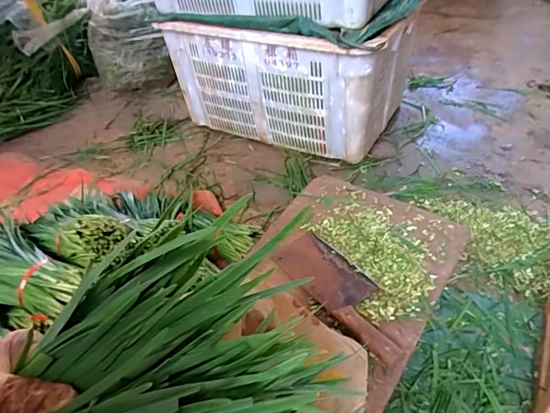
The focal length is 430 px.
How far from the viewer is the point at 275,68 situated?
3.666ft

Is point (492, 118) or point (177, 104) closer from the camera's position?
point (492, 118)

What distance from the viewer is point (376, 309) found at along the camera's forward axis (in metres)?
0.707

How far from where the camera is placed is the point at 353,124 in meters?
1.130

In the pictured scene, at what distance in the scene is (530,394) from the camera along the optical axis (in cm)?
73.2

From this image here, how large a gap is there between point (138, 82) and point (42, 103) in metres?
0.363

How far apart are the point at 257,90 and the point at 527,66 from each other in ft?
3.561

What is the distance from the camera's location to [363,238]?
2.671ft

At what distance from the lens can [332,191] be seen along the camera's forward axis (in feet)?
3.025

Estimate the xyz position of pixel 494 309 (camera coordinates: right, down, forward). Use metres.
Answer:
(0.438, 0.205, 0.865)

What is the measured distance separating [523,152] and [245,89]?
2.668ft

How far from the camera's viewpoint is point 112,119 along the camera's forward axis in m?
1.607

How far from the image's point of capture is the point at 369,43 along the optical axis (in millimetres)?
957

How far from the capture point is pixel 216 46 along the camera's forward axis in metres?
1.157

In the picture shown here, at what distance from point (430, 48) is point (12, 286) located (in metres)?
1.671

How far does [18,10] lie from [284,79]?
47.13 inches

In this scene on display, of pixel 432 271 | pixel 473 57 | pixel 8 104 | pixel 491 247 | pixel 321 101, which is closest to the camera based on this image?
pixel 432 271

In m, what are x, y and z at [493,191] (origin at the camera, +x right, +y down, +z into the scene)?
(0.560, -0.039, 1.111)

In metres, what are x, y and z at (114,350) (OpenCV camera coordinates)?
(-0.100, 0.089, 0.269)

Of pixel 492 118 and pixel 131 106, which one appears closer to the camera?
pixel 492 118

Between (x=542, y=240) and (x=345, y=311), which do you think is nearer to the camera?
(x=345, y=311)

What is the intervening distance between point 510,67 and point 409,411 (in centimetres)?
140.6

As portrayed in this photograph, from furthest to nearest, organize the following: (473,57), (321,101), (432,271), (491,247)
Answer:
(473,57) > (321,101) > (491,247) > (432,271)
